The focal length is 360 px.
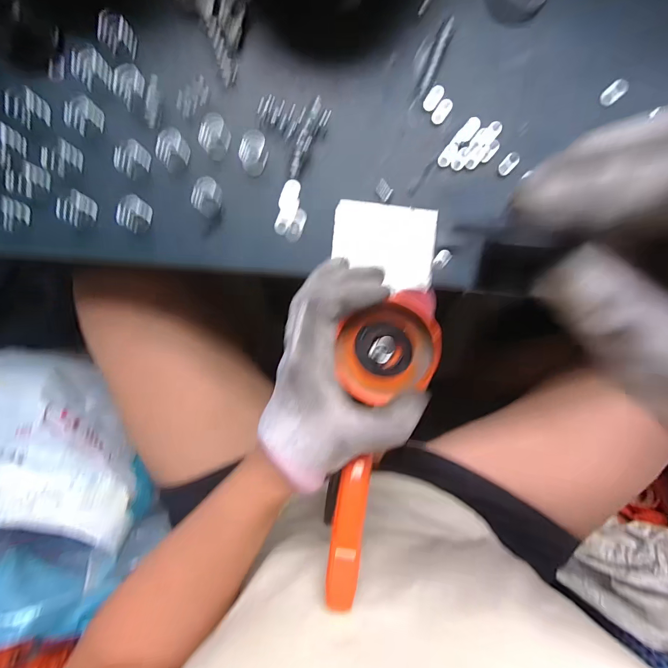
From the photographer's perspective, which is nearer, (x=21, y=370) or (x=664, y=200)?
(x=664, y=200)

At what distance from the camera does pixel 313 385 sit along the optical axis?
21.5 cm

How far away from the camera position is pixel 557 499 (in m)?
0.367

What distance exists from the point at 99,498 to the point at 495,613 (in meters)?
0.323

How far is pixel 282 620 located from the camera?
8.28 inches

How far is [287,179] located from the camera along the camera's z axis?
269 mm

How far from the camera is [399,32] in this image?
0.893 feet

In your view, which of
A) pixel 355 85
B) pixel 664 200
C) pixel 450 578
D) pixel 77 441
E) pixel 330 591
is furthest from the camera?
pixel 77 441

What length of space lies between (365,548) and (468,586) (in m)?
0.078

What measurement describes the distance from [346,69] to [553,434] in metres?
0.395

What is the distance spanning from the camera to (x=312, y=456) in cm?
21.5

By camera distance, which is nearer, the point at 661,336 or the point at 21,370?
the point at 661,336

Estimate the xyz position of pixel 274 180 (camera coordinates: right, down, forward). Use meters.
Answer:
(-0.045, -0.115, 0.269)

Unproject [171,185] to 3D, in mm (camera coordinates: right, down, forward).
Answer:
(-121, -110, 268)

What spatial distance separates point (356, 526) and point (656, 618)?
0.480m

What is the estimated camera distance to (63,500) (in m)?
0.303

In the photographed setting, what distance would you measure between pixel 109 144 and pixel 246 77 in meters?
0.114

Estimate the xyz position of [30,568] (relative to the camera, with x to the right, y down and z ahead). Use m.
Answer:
(-0.305, 0.236, 0.366)

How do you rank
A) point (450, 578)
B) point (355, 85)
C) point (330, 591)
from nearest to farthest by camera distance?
1. point (330, 591)
2. point (450, 578)
3. point (355, 85)

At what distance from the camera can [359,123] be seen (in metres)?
0.268

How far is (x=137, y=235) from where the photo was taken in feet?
0.874

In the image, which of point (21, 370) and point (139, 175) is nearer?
point (139, 175)

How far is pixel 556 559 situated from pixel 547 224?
18.76 inches
